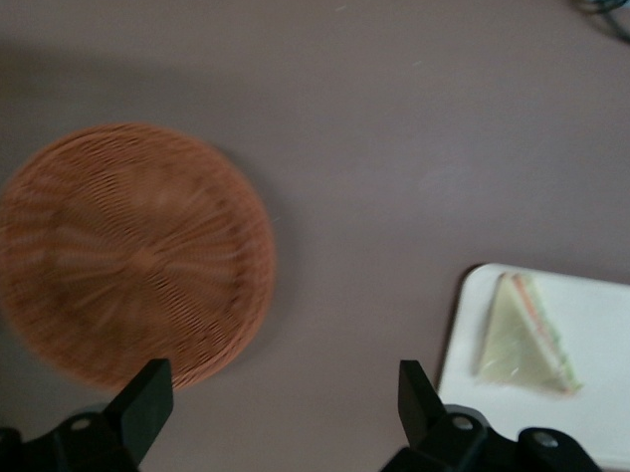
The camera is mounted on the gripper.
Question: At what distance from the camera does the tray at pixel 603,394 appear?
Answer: approx. 53.6 cm

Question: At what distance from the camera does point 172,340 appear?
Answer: approx. 45.8 cm

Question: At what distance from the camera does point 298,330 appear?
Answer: approx. 49.1 cm

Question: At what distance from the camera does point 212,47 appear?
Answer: approx. 43.7 cm

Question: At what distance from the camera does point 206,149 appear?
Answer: approx. 39.9 cm

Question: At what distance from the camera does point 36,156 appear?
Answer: approx. 39.2 cm

